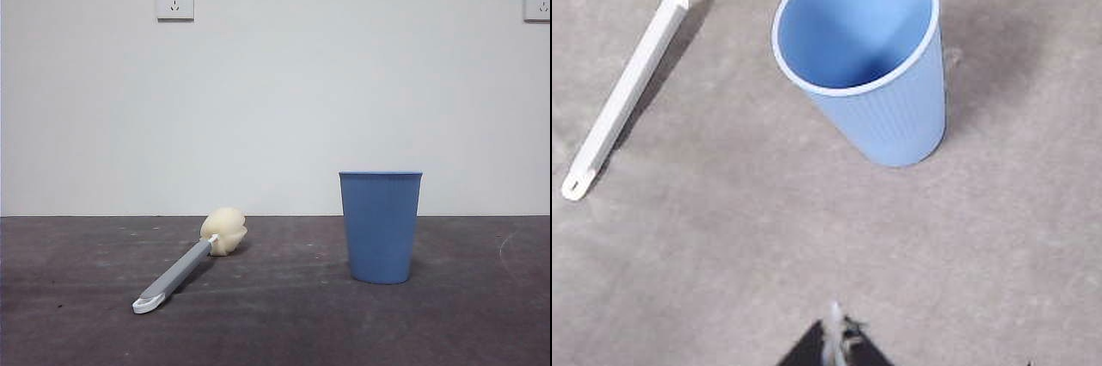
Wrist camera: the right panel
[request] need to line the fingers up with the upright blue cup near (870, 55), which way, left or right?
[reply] right
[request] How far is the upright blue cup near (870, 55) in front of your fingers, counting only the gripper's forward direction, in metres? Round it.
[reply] 0.28
